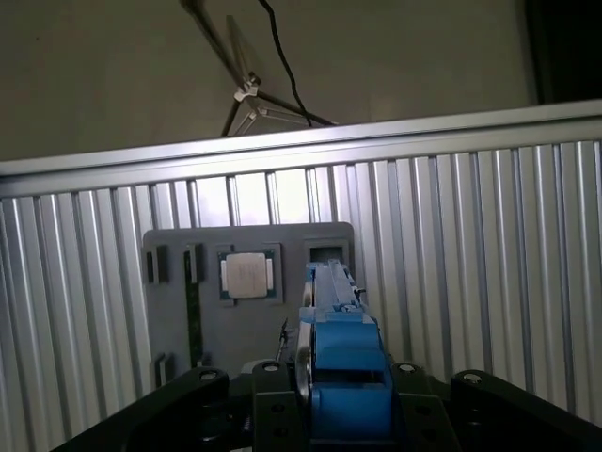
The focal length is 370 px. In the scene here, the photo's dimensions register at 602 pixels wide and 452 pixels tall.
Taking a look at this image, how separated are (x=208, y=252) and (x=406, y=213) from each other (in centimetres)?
19.7

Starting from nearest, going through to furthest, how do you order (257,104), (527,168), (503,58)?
(527,168)
(257,104)
(503,58)

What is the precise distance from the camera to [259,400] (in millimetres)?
84

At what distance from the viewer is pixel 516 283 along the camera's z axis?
0.360 m

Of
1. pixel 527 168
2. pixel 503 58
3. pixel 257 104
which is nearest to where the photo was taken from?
pixel 527 168

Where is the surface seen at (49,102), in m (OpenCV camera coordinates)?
(-0.815, -0.405, 1.172)

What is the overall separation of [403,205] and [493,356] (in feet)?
0.577

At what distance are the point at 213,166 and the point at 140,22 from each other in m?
1.072

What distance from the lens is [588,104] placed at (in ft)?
1.149

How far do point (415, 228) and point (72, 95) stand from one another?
1244 mm

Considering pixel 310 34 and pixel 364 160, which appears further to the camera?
pixel 310 34

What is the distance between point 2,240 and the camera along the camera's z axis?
371 mm

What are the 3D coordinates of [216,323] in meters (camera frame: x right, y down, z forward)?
(-0.085, 0.094, 0.362)

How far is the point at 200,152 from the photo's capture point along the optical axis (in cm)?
36.1

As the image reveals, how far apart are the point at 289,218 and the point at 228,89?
2.989 ft

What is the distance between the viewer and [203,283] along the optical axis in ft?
1.179

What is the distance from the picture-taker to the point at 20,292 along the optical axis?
0.373 metres

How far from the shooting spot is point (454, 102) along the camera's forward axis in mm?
1116

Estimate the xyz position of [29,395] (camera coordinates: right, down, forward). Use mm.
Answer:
(-283, 174, 378)

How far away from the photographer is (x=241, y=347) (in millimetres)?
363

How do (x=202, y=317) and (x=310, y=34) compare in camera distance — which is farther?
(x=310, y=34)

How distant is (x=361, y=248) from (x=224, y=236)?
135 millimetres

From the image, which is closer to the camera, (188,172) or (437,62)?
(188,172)
